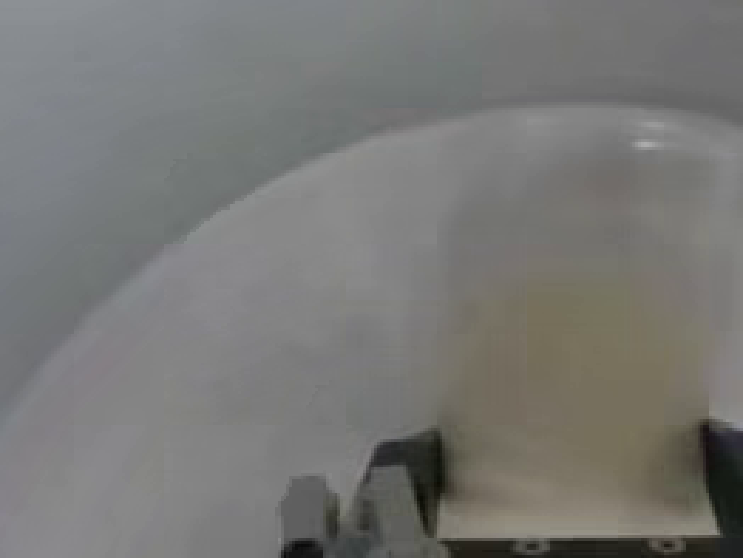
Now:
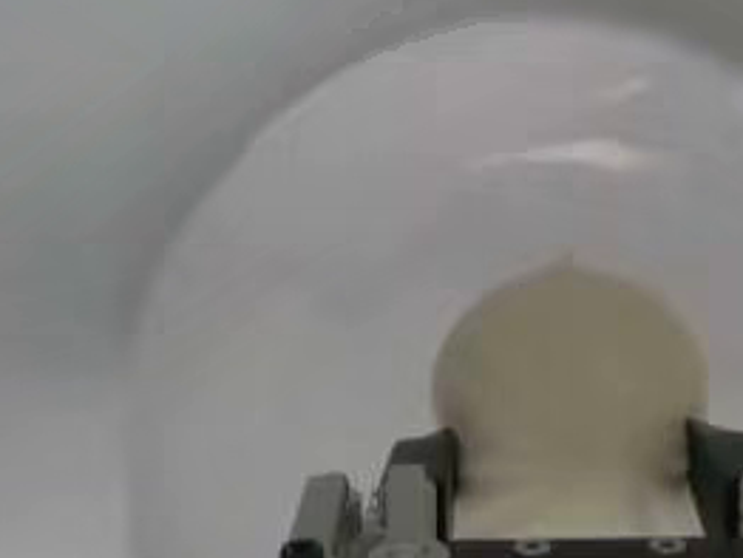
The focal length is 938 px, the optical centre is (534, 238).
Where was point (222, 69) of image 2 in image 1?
[99, 150]
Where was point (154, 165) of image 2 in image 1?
out of view
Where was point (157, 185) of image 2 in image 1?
out of view
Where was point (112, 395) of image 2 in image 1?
out of view
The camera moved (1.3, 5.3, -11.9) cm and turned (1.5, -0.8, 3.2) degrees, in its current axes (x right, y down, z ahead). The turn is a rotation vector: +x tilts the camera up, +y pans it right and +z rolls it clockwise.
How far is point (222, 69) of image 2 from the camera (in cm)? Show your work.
Match in image 1: (99, 150)
Lens distortion: small
Corrected for the turn = (99, 150) rotated by (-1.5, 0.8, -3.2) degrees = (112, 199)
Shift in y = 199 - 69 = 130 px
Pixels from centre = 199 - 238 = -39 px
Depth = (focal length × move down - pixels from centre × move ahead) / shift = (938 × 5.3 - (-39) × (-11.9)) / 130 = (4971.4 - 464.1) / 130 = 4507.3 / 130 = 34.7 cm
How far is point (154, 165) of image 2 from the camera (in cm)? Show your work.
Match in image 1: out of view, so can't triangulate
Depth ≈ 34.1 cm
